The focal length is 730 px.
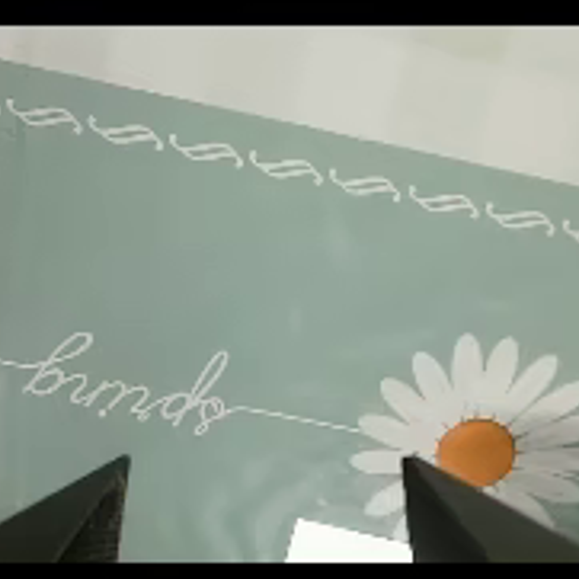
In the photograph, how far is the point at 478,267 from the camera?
0.343 metres

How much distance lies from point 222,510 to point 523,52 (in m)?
0.257

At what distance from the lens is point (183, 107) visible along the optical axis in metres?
0.322

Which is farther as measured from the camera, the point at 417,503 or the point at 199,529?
the point at 199,529

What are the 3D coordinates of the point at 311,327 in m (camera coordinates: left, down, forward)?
(-0.011, 0.018, 0.349)

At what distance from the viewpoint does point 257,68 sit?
1.045ft

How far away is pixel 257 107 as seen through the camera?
0.323m

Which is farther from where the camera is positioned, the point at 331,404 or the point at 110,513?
the point at 331,404

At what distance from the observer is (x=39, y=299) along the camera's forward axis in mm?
344

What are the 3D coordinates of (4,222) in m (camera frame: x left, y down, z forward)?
(0.130, -0.031, 0.334)

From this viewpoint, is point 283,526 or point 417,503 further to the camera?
point 283,526

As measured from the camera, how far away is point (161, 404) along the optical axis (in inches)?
14.12

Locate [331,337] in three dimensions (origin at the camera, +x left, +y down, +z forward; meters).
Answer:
(-0.020, 0.023, 0.351)

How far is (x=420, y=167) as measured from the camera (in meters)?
0.331

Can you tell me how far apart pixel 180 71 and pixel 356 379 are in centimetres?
16.2

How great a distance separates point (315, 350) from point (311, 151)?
9.3 centimetres

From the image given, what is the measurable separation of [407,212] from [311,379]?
0.091 metres

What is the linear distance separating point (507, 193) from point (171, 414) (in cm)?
18.9

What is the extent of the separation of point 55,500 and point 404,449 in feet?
0.780

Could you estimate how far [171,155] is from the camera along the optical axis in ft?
1.075

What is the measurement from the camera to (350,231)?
0.338m
